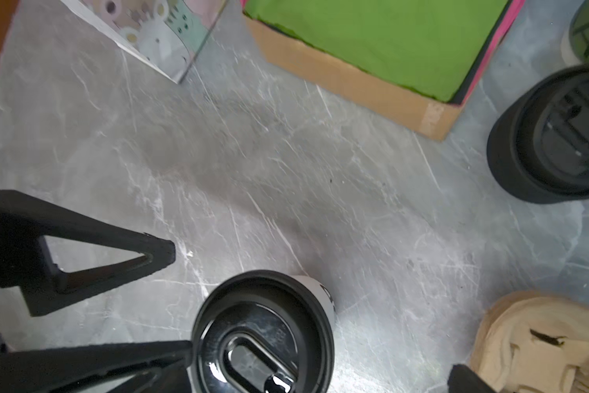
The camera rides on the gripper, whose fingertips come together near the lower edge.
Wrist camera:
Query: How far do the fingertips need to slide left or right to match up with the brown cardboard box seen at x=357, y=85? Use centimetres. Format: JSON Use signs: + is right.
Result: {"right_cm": 3.1}
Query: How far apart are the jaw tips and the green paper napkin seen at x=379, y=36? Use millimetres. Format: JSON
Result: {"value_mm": 241}
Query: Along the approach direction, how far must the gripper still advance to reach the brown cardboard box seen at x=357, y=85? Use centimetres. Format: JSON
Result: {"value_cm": 19.7}
